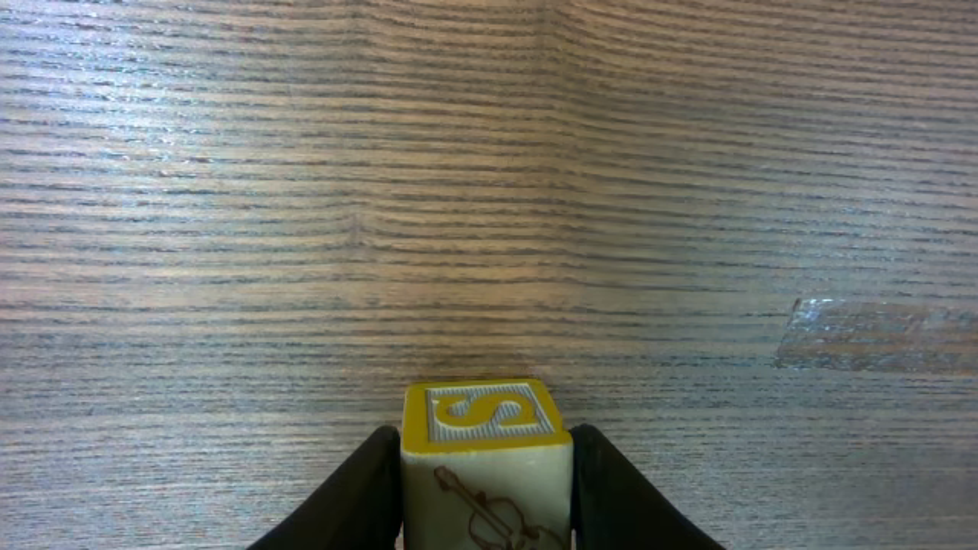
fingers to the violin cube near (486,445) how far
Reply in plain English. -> Distance from the claw tips to the violin cube near (486,445) is estimated at 14 millimetres.
